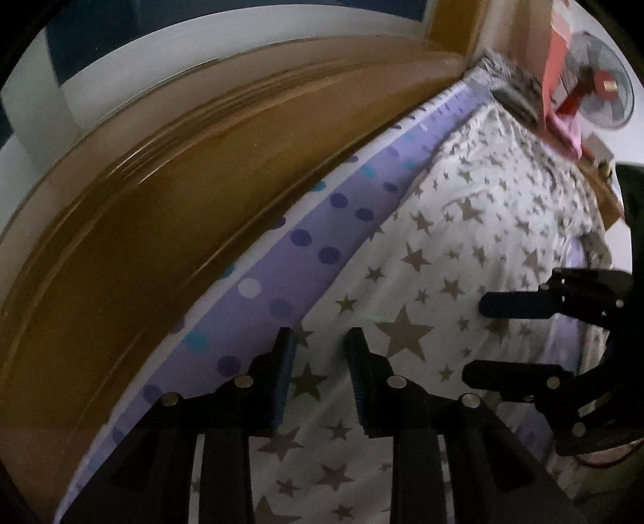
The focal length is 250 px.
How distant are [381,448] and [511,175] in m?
0.313

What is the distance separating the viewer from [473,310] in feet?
0.463

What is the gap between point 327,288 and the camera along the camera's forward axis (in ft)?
0.466

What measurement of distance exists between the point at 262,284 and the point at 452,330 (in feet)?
0.389

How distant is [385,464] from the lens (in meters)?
0.101

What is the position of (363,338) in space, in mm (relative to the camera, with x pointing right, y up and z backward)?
(20, -32, -113)

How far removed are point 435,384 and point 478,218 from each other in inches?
5.48

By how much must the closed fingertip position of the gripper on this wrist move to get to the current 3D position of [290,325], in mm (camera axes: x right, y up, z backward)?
(-16, 6, -1)

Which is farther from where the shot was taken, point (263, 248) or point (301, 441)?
point (263, 248)

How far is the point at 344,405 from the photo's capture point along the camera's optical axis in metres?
0.115

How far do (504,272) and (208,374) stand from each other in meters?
0.212

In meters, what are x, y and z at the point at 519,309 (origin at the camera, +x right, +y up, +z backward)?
(0.123, -0.024, -0.117)

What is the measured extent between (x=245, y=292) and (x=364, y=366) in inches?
3.09

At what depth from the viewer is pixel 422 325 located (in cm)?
13.6

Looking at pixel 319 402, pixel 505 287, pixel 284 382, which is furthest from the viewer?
pixel 505 287

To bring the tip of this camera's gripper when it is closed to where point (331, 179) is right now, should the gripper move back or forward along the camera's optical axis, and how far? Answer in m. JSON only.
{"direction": "forward", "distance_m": 0.047}

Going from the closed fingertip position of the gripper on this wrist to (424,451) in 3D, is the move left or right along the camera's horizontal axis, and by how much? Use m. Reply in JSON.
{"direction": "right", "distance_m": 0.027}

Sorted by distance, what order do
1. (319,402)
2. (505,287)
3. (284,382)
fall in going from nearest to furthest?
(284,382), (319,402), (505,287)

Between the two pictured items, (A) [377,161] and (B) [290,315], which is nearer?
(B) [290,315]

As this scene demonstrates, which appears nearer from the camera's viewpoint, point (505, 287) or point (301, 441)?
point (301, 441)

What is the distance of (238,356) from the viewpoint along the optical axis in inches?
4.77

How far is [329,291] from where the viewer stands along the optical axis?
0.140m

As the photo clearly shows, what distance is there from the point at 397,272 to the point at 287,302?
68 millimetres

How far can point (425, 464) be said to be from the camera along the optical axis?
0.044 meters

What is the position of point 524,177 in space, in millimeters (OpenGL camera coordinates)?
(265, 121, -225)

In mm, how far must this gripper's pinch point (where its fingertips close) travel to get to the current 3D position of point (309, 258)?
47

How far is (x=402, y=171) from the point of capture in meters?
0.191
